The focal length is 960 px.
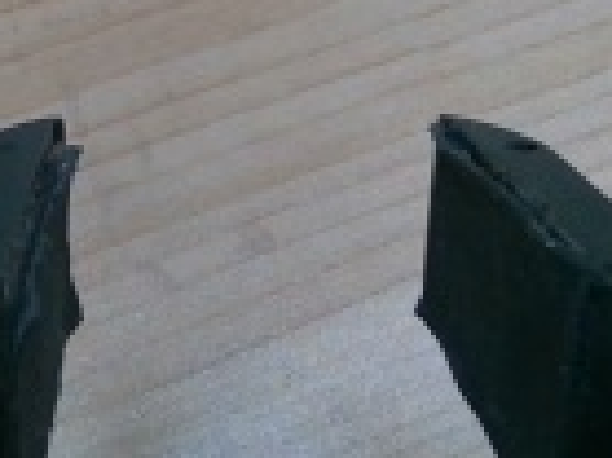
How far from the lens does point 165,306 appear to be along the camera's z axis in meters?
0.15

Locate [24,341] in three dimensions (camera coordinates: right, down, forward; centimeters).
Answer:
(-2.4, 1.0, 7.9)

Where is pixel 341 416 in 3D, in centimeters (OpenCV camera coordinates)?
(0.4, 2.7, 14.3)

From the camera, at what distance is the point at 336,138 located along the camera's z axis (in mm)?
163

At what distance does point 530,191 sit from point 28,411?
48 millimetres

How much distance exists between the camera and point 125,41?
0.17 metres

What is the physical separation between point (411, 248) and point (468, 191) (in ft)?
0.19

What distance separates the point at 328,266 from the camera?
0.502 feet

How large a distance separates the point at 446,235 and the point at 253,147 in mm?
63

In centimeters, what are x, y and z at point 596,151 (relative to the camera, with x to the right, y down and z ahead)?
(4.6, -1.3, 16.5)

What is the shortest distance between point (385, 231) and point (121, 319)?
0.04 meters

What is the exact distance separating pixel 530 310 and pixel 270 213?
75mm

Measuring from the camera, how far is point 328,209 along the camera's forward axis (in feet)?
0.52

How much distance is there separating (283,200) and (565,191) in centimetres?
7.3

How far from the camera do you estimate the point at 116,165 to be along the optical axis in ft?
0.52

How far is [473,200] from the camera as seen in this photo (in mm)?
96

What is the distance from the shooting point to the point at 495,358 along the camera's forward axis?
0.09 meters

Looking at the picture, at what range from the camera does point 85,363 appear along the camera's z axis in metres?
0.14
